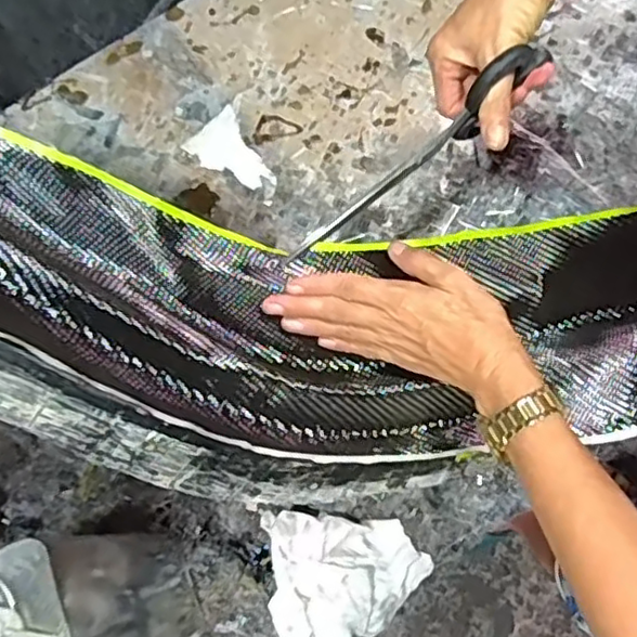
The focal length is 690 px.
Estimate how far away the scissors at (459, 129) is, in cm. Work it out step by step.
Edges: (290, 265), (529, 44)
Actual size across the line of sight ≈ 23.8 cm
Size in the image = √((529 − 290)² + (265 − 44)²) = 326 px
Depth = focal length × actual size / size in the image = 690 × 23.8 / 326 = 50.4 cm
